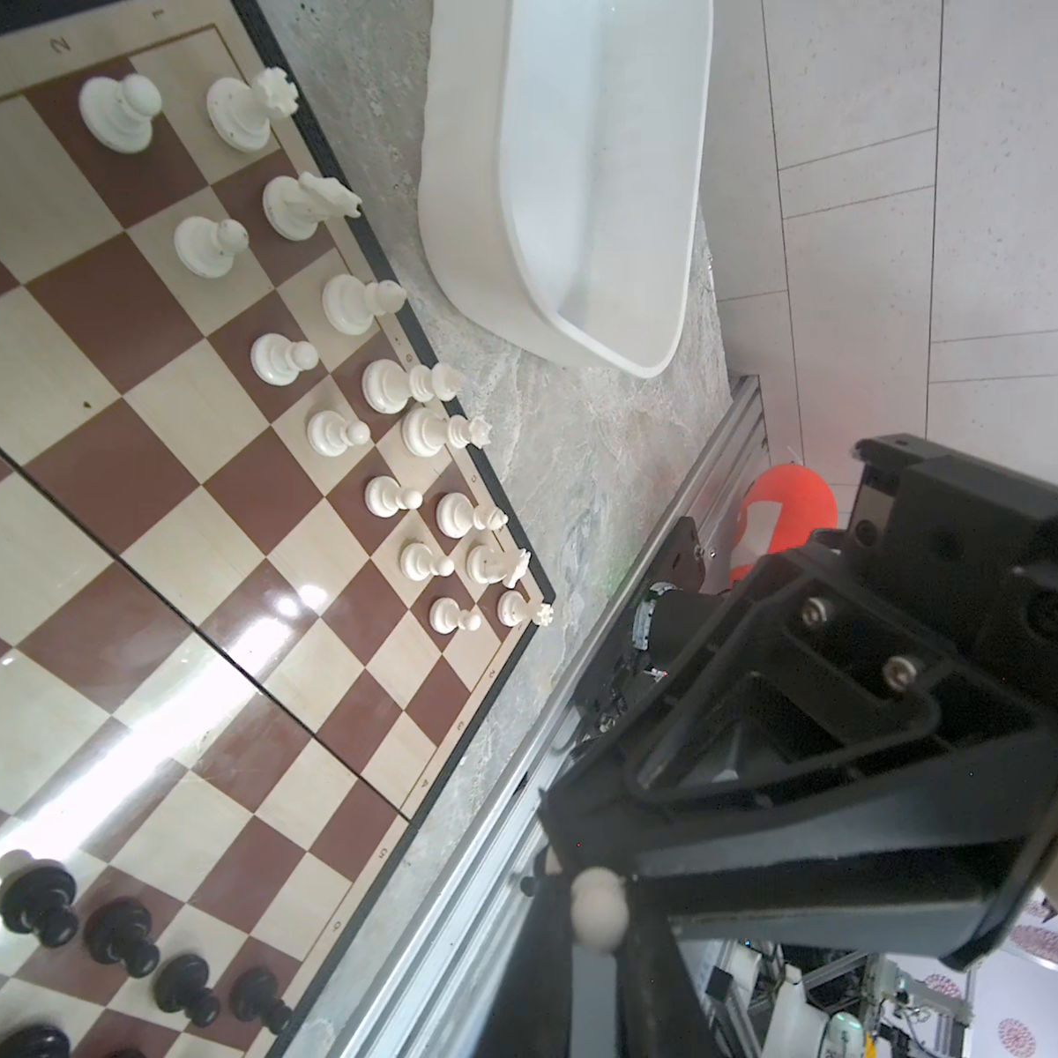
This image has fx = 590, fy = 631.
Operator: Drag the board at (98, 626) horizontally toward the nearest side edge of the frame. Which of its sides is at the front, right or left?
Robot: left
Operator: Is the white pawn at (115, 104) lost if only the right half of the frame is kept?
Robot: yes
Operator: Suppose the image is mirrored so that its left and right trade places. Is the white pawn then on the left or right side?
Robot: right
